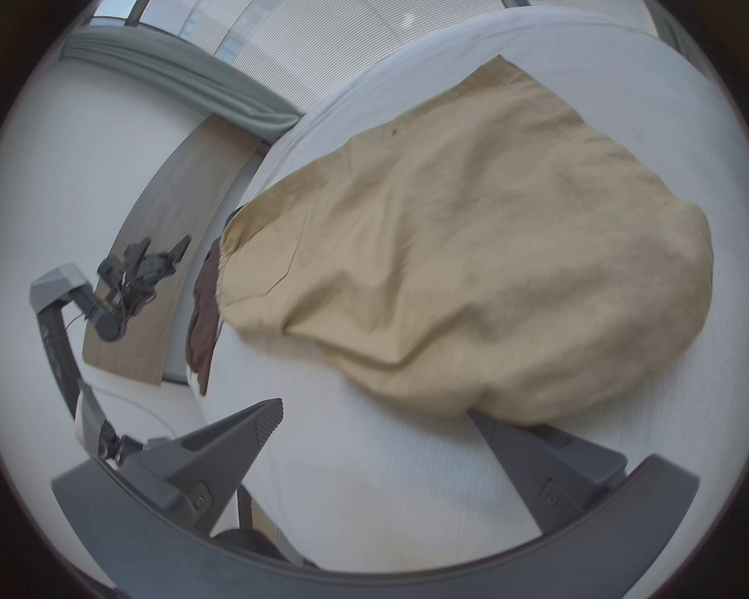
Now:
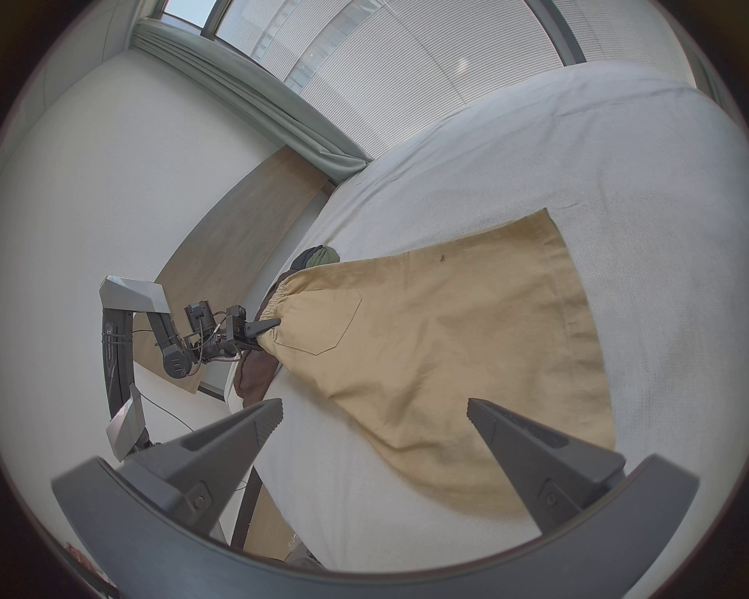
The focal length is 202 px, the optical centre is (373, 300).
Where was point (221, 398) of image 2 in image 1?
[185, 384]
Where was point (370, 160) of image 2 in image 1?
[303, 114]
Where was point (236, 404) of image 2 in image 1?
[194, 382]
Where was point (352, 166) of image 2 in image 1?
[285, 122]
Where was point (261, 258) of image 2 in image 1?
[199, 233]
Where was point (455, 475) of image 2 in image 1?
[350, 388]
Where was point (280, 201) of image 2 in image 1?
[212, 171]
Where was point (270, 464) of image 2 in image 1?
hidden
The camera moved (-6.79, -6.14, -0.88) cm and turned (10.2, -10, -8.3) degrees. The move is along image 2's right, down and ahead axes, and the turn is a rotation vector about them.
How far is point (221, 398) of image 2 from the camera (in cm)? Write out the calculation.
Match in image 1: (185, 384)
Lens distortion: too large to triangulate
Estimated depth ≈ 71.6 cm
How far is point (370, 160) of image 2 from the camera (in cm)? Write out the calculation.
Match in image 1: (303, 114)
Lens distortion: too large to triangulate
Estimated depth ≈ 112.0 cm
